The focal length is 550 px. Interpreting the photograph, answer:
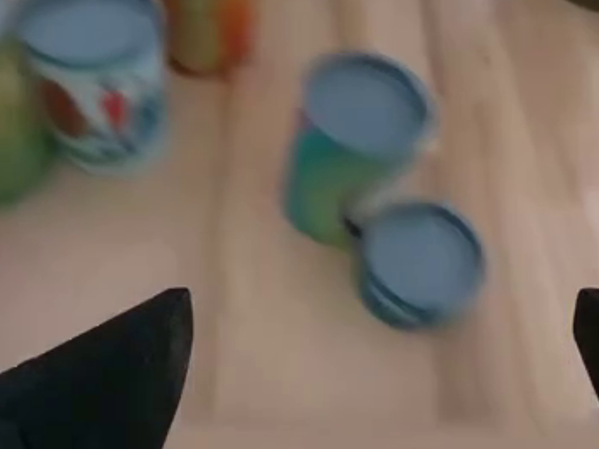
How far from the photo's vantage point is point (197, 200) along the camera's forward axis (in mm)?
314

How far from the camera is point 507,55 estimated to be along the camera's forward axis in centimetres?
42.0

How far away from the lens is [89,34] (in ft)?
0.852

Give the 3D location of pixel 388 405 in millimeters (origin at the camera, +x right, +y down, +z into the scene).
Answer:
(44, 88, 269)

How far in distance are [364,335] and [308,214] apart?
0.070 meters

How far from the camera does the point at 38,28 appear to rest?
25.5 cm

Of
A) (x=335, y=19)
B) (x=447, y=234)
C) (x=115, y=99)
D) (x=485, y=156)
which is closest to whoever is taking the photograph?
(x=115, y=99)

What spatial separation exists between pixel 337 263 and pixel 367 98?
0.302ft

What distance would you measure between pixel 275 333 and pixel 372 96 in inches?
5.03

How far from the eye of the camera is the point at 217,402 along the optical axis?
0.852 ft

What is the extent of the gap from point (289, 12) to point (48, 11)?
19.0 cm

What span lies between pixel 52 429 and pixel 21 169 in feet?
0.809

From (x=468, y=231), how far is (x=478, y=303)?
44 mm

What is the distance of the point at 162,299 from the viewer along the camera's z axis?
0.330ft

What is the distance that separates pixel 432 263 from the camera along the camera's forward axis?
0.925 feet

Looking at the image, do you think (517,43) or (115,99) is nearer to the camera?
(115,99)

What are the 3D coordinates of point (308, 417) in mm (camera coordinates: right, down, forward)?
(5, 90, 261)

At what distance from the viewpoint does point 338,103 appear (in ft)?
0.864

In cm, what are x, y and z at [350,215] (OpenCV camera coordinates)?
(2.7, -0.4, 28.3)

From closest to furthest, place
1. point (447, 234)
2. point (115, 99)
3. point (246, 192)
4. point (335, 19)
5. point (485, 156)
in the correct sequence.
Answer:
point (115, 99), point (447, 234), point (246, 192), point (485, 156), point (335, 19)

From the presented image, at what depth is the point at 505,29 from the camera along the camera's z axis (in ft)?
1.436

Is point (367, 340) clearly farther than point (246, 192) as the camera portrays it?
No

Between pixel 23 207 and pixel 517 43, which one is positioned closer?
pixel 23 207
